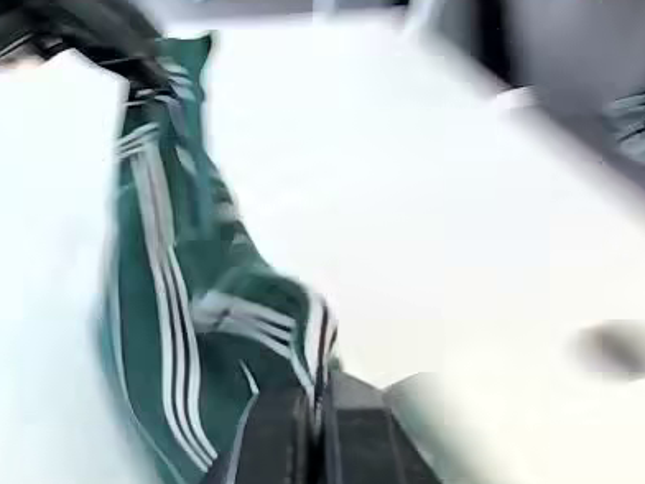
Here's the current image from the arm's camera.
From the look of it, the spot at pixel column 308, row 404 is 0.08 metres from the camera.
The estimated depth of the spot at pixel column 311, row 330 from the camera is 0.11 metres.
The front-to-back separation from the spot at pixel column 270, row 437 back to the spot at pixel column 46, row 25 is 0.18 metres.
Between the spot at pixel column 204, row 430 and the spot at pixel column 428, row 478, the greater distance from the camera belongs to the spot at pixel column 204, row 430.
From the lens, the spot at pixel column 252, row 310 is about 0.12 metres away.
A string stretched from the spot at pixel column 252, row 310 to the spot at pixel column 428, row 478 would measure 0.06 metres.
The vector from the spot at pixel column 311, row 330 to the spot at pixel column 46, row 25 has a length of 0.22 metres.
The real-world distance between the spot at pixel column 204, row 430 and the spot at pixel column 270, row 437 is approximately 0.04 metres.
